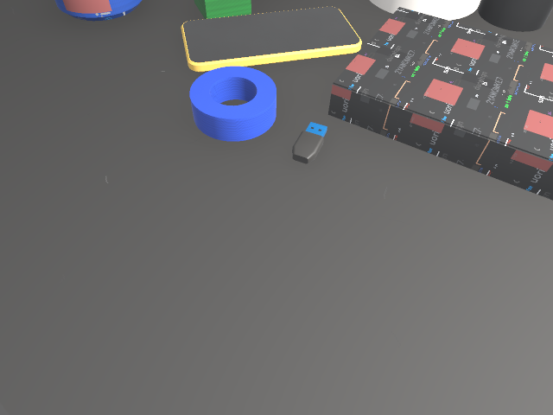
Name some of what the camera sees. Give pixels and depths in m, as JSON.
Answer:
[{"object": "phone", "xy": [268, 38], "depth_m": 0.333}, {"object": "plug", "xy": [308, 143], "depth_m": 0.256}]

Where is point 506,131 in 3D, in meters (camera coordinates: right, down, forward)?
(0.137, -0.045, 0.239)

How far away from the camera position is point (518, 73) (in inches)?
10.92

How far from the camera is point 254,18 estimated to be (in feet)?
1.16

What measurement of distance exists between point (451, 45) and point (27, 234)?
0.31 metres

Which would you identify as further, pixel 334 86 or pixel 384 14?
pixel 384 14

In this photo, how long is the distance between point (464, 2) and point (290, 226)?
29.1 cm

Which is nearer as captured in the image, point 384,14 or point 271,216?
point 271,216

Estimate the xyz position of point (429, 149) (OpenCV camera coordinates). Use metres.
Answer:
(0.100, -0.038, 0.261)

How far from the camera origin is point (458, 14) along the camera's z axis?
0.37 metres

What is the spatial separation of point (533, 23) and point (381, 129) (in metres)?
0.21

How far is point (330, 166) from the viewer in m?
0.26

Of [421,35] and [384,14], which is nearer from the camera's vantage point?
[421,35]

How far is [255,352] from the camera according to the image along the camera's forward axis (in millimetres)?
182

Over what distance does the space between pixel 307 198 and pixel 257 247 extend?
0.147 feet

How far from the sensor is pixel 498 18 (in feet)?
1.19

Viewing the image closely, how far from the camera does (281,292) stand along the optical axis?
0.20m

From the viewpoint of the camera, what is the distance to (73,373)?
175 millimetres
